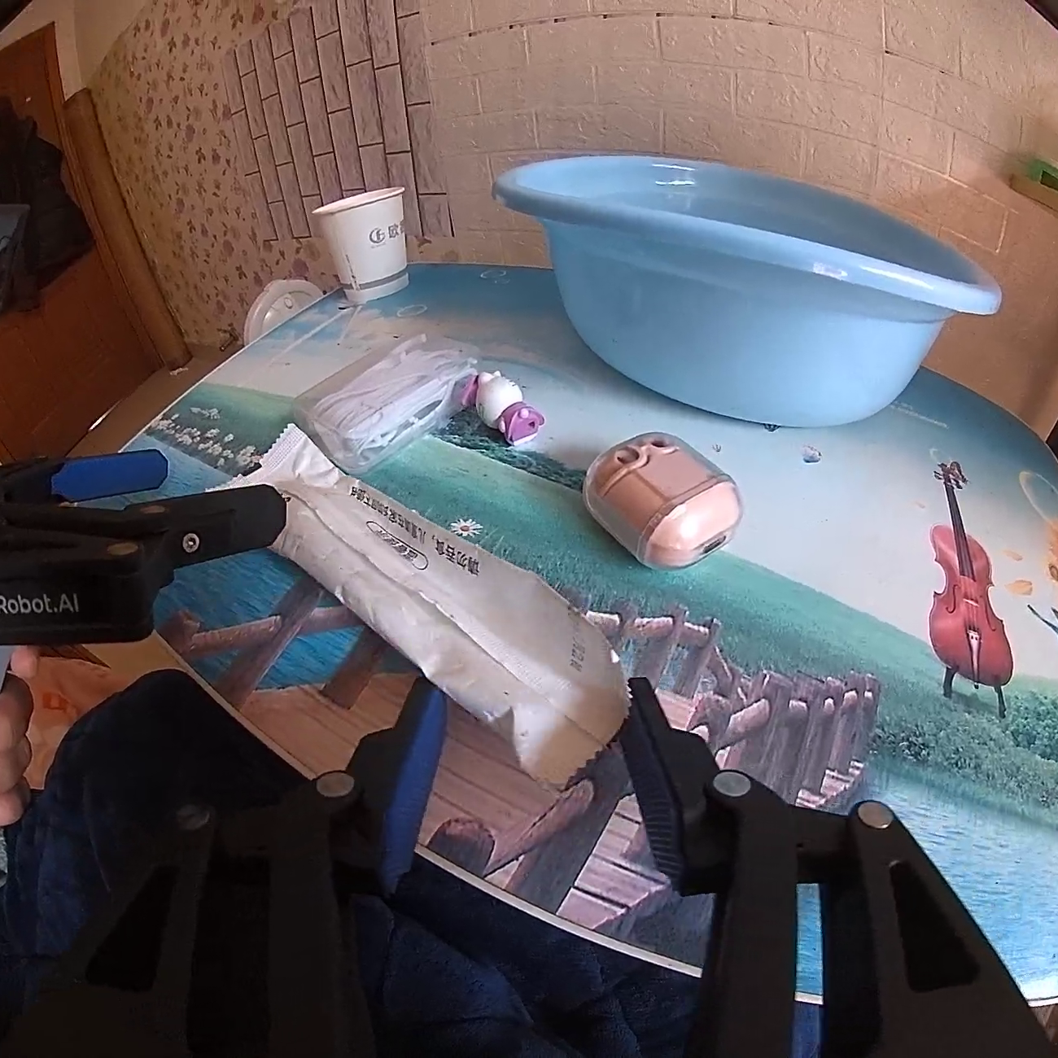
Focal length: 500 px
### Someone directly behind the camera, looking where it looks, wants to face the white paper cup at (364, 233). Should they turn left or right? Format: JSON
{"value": "left"}

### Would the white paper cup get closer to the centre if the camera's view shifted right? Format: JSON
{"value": "no"}

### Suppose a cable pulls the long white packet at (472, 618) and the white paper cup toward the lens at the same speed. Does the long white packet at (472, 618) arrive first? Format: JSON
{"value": "yes"}

